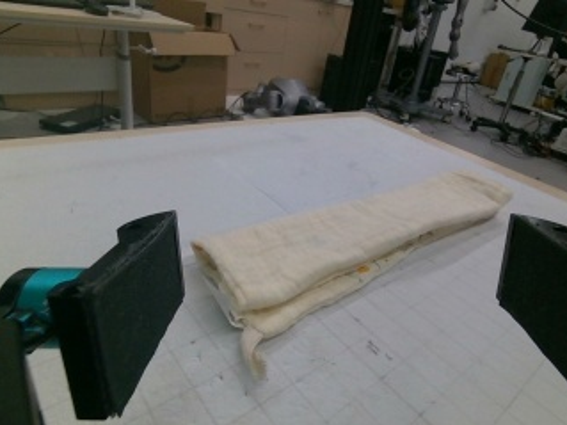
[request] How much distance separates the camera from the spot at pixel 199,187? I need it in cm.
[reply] I'd estimate 34.5 centimetres.
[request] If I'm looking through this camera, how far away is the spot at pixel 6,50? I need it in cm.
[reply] Somewhere near 199.2 centimetres.
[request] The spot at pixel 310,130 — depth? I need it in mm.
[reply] I'd estimate 535 millimetres.
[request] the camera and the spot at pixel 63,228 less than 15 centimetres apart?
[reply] no
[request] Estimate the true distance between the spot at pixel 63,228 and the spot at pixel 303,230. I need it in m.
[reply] Just about 0.162 metres.
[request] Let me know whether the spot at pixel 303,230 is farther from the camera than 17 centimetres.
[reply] yes
